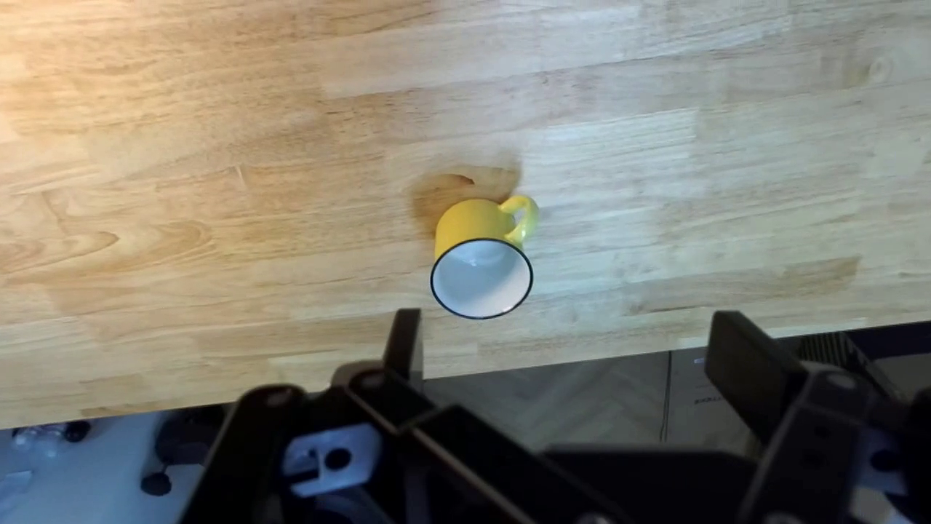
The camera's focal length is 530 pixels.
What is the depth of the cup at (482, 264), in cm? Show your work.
Real size: about 11.8 cm
Edge pixels: (478, 319), (487, 200)
Size in pixels = sqrt((487 - 478)^2 + (319 - 200)^2) = 119 px
Depth = focal length * real size / size in pixels = 530 * 11.8 / 119 = 52.6 cm
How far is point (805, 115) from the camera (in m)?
0.511
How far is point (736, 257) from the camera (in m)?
0.608
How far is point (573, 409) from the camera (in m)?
2.003
